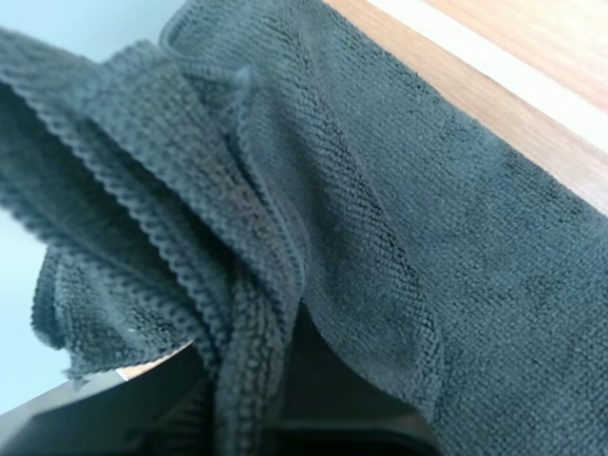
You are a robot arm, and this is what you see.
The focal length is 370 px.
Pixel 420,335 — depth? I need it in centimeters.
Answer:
14.6 cm
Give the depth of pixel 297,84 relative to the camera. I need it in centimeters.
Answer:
14.6 cm
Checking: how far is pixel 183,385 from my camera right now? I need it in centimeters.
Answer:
6.5 cm
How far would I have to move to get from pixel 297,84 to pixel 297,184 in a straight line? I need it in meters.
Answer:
0.040 m
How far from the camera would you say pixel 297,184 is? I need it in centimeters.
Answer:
14.8 cm
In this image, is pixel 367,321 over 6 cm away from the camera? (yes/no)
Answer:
Yes
